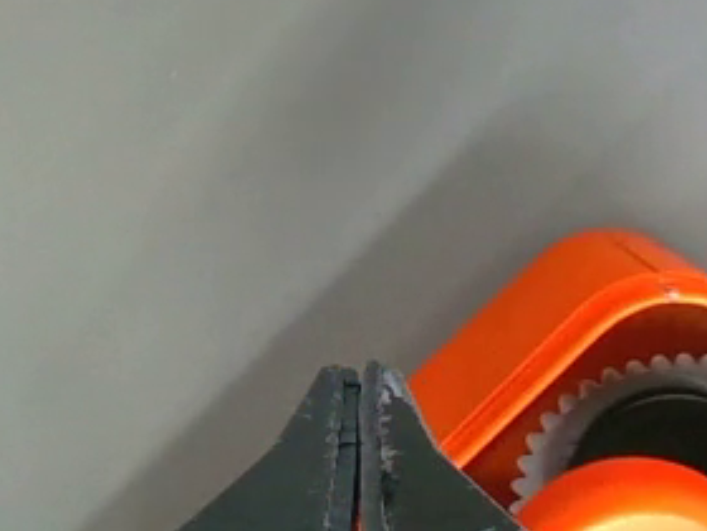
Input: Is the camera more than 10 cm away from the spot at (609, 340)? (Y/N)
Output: Y
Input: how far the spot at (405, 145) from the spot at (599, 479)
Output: Approximately 9.0 cm
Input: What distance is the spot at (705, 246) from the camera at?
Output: Approximately 22.0 cm
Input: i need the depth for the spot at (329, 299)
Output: Approximately 22.5 cm
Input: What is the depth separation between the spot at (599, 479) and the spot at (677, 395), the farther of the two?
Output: Approximately 4.6 cm
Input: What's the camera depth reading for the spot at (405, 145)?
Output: Approximately 21.8 cm
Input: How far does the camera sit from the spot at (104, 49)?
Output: Approximately 21.7 cm
